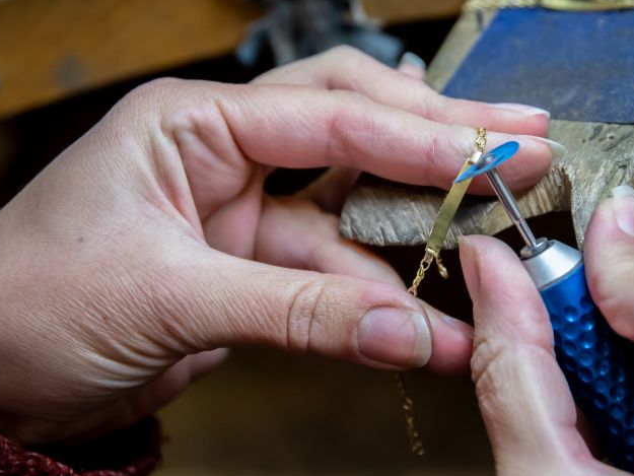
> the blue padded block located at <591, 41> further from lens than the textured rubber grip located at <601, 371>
yes
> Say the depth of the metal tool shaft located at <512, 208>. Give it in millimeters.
454 mm
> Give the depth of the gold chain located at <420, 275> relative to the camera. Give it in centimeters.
47.0 cm
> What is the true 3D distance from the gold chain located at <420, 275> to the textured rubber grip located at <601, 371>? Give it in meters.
0.065 m
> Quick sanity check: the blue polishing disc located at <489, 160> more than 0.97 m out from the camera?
no
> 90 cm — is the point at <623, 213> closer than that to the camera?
yes
